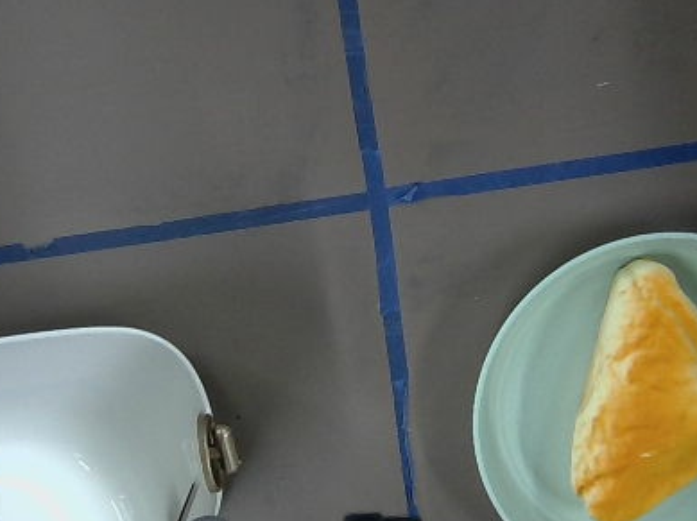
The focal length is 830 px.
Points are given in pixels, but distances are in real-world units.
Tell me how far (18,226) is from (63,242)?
2.5cm

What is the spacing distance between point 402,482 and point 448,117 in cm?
20.6

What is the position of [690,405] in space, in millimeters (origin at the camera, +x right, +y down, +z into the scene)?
(171, 73, 418)

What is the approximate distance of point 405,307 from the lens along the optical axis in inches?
17.90

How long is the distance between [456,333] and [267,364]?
105 millimetres

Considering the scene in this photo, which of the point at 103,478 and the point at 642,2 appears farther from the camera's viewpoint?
the point at 642,2

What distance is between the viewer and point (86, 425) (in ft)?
1.045

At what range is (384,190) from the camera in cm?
44.4

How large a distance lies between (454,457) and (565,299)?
109mm

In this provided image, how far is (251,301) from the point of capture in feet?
1.478

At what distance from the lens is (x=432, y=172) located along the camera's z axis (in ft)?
1.454

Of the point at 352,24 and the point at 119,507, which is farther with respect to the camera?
the point at 352,24

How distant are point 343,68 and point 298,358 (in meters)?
0.158

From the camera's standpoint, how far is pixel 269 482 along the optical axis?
46.8cm

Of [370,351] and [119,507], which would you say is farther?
[370,351]

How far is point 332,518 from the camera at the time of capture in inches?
18.62

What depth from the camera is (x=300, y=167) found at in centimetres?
44.0

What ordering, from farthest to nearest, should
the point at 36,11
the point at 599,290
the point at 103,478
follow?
1. the point at 599,290
2. the point at 36,11
3. the point at 103,478

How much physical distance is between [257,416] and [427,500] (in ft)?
0.358

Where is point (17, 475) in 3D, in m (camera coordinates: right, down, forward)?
(-0.118, 0.077, 0.292)

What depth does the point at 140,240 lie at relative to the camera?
443 mm

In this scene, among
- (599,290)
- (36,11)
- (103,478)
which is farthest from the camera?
(599,290)

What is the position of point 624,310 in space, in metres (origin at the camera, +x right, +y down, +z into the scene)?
(0.143, 0.026, 0.432)
